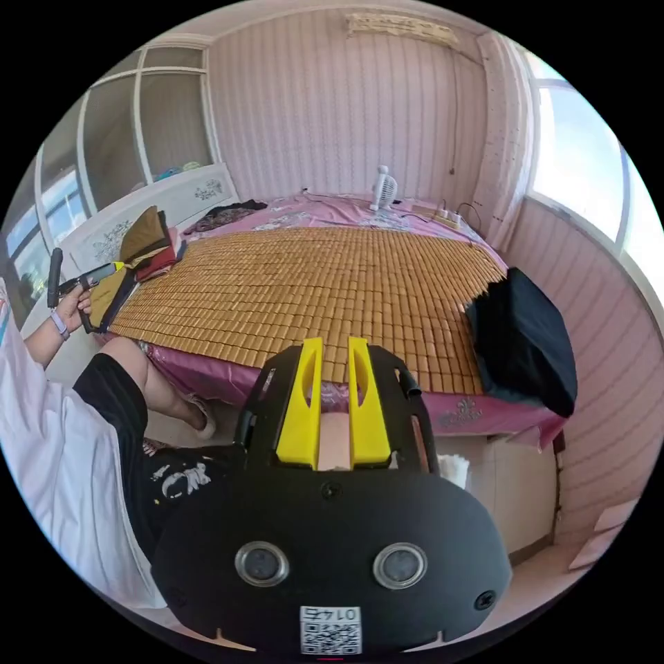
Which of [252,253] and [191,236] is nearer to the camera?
[252,253]

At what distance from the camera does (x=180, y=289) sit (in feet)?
2.164

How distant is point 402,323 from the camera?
1.592 ft

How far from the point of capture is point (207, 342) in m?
0.464

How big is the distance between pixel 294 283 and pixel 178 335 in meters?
0.409

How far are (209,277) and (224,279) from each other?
0.095m

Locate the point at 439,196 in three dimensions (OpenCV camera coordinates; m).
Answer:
(1.169, -1.503, 1.551)

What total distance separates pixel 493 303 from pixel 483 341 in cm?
10.4

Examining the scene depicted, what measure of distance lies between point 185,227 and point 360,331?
72.17 inches

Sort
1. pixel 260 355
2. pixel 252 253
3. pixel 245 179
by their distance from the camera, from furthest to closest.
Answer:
pixel 245 179, pixel 252 253, pixel 260 355

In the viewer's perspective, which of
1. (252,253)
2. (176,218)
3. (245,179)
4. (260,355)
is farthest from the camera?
(245,179)

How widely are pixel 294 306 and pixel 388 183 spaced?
1.234 m

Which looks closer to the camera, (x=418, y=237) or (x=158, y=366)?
(x=158, y=366)

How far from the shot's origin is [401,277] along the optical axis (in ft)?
2.048

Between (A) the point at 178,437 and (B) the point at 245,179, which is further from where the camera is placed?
(B) the point at 245,179

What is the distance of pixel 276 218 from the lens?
1.177 meters

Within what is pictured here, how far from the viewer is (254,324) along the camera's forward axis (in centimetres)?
49.7

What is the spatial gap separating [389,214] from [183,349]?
1.401 metres

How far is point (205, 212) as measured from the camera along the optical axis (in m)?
1.405

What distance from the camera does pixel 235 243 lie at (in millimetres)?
914

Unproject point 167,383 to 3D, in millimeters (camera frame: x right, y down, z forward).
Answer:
(-624, 177, 565)

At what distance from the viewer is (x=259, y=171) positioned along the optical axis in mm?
1580

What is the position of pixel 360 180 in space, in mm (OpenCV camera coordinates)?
(303, -1617, 1606)
